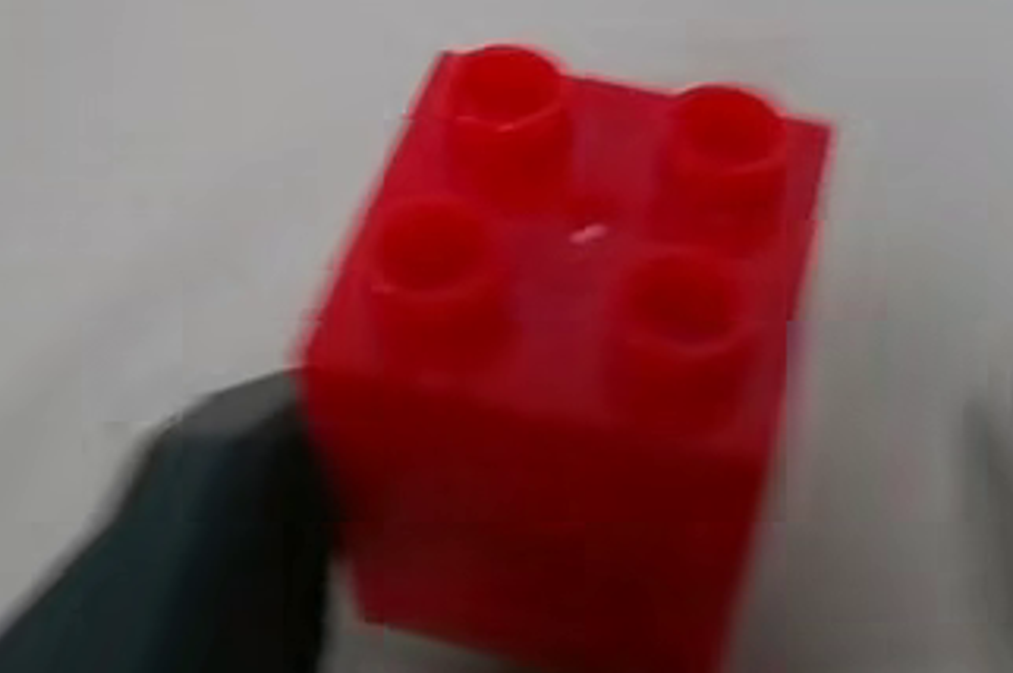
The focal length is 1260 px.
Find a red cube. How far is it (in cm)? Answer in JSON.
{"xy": [545, 347], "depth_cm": 7.8}
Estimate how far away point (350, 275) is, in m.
0.082
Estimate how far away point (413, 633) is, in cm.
9.9
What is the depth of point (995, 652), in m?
0.099
